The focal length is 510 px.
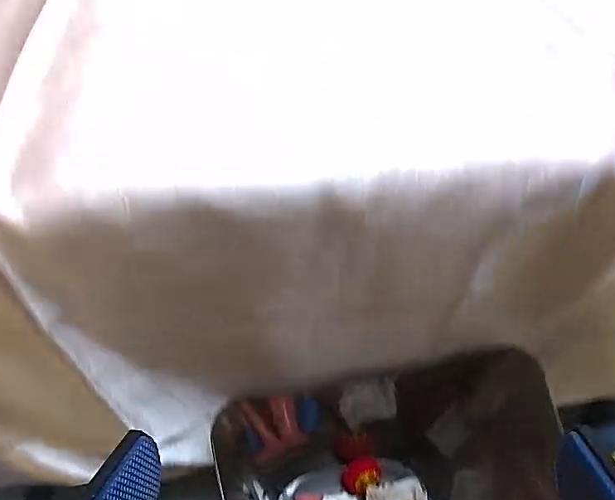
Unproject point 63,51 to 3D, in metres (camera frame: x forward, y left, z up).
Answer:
(0.158, 0.088, 0.072)

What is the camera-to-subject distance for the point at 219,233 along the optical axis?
0.487 feet

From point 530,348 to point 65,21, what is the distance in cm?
29.6

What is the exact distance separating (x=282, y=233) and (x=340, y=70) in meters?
0.057

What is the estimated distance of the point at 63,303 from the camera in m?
0.159

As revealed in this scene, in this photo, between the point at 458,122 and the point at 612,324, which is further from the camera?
the point at 612,324

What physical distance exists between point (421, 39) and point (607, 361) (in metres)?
0.275

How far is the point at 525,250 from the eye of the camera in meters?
0.181

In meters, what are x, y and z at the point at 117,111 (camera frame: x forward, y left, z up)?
(0.144, 0.058, 0.042)

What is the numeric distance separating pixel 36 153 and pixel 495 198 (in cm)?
14.2

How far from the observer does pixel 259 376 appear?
0.780 ft

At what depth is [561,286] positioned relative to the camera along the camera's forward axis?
0.213 metres

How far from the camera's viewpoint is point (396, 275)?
181 mm

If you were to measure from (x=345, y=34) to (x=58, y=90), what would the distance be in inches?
3.94

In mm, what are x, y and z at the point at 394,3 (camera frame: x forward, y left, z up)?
(188, -32, 100)

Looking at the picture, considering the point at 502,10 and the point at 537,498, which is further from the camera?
the point at 537,498

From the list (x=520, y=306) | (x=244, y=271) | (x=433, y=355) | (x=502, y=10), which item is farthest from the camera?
(x=433, y=355)

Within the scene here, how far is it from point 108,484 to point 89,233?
7.6 centimetres

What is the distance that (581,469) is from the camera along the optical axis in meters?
0.085

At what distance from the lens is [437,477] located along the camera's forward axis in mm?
407

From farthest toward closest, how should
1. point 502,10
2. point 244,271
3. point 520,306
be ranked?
point 520,306 → point 502,10 → point 244,271

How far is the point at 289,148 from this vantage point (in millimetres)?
141
